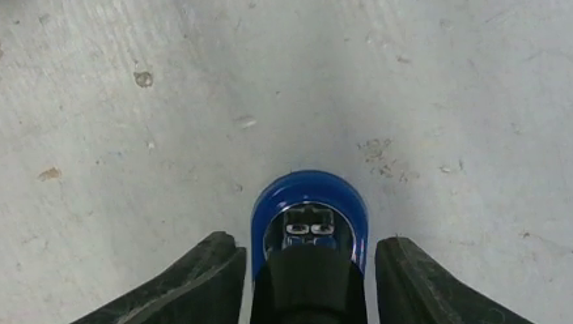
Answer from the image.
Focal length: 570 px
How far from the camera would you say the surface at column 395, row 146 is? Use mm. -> approximately 176 mm
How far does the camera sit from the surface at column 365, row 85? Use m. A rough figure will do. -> approximately 0.17 m
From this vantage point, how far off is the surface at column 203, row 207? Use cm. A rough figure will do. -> approximately 18 cm
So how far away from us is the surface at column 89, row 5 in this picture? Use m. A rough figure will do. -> approximately 0.17 m
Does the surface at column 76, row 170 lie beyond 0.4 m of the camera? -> nope
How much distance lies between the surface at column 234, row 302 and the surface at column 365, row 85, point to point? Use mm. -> approximately 80 mm
